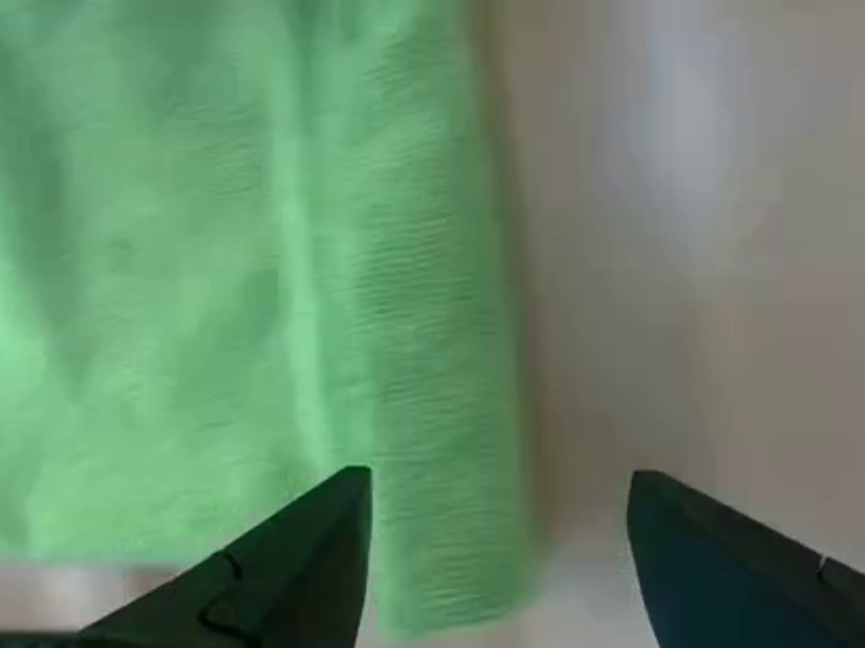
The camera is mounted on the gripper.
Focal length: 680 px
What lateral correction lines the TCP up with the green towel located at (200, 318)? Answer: 7.4cm left
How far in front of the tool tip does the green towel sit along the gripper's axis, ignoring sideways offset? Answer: 7.0cm
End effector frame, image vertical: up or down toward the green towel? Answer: Up
